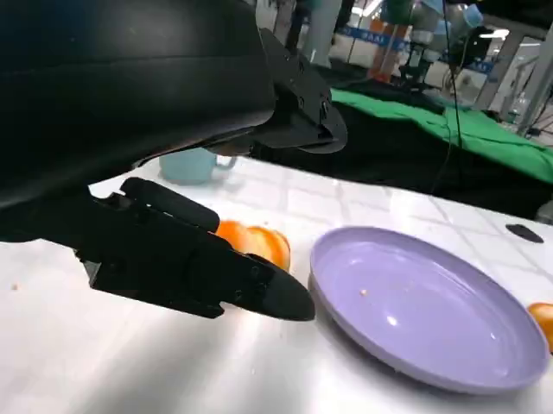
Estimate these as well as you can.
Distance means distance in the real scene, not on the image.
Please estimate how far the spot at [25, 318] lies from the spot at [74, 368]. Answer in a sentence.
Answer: A straight line from the spot at [25, 318] to the spot at [74, 368] would be 5.2 centimeters long.
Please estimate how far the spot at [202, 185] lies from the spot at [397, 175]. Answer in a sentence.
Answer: A straight line from the spot at [202, 185] to the spot at [397, 175] would be 57.6 centimeters long.
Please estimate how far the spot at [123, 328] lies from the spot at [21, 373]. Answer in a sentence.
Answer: A straight line from the spot at [123, 328] to the spot at [21, 373] would be 5.5 centimeters long.
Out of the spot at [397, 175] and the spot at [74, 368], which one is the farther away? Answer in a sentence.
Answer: Of the spot at [397, 175] and the spot at [74, 368], the more remote from the camera is the spot at [397, 175].
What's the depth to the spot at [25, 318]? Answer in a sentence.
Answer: The distance between the lens and the spot at [25, 318] is 20.8 centimeters.
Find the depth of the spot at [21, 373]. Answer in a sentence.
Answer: Looking through the camera, the spot at [21, 373] is about 17.9 centimeters away.
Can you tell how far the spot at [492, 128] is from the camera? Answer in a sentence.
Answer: By my estimate, the spot at [492, 128] is 103.1 centimeters from the camera.
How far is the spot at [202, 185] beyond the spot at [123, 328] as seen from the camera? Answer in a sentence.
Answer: Relative to the spot at [123, 328], the spot at [202, 185] is further back by 21.9 centimeters.
